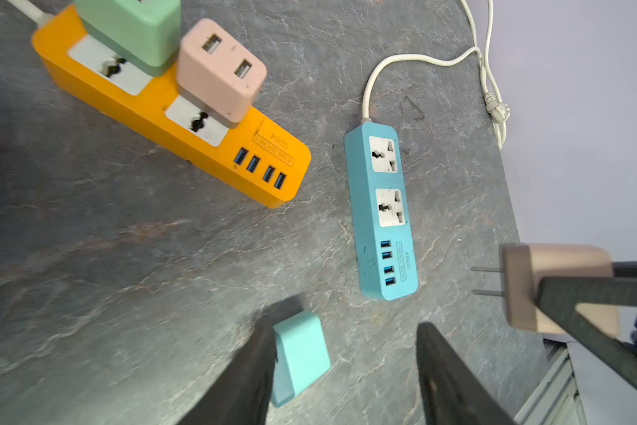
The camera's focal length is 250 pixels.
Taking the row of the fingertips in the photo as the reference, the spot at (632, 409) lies below it.
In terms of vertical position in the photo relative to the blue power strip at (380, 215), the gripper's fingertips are further down.
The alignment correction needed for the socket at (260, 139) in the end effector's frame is 5.7 centimetres to the left and 3.8 centimetres up.
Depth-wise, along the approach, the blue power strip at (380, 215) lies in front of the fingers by 14.3 centimetres.
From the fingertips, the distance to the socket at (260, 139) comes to 14.1 centimetres.
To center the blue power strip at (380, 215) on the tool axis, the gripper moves 3.9 centimetres to the right and 3.5 centimetres down.
